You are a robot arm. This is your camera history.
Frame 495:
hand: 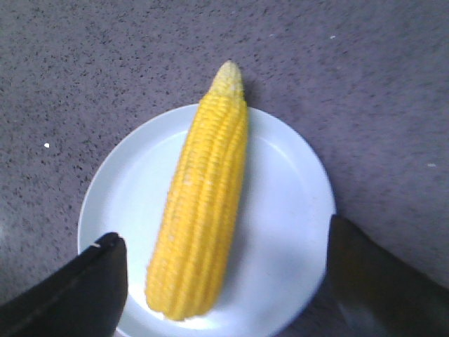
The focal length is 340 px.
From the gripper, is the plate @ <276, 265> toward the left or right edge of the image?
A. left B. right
B.

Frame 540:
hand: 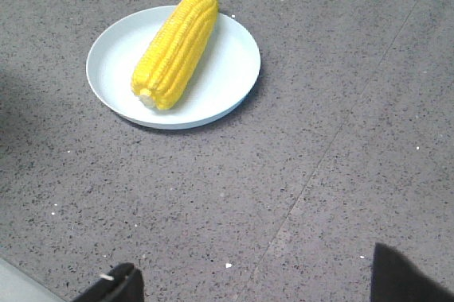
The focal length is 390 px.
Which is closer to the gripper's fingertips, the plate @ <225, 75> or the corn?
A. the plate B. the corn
B.

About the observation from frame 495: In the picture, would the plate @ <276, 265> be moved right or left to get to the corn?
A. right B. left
B.

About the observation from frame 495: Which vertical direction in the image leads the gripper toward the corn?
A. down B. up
A.

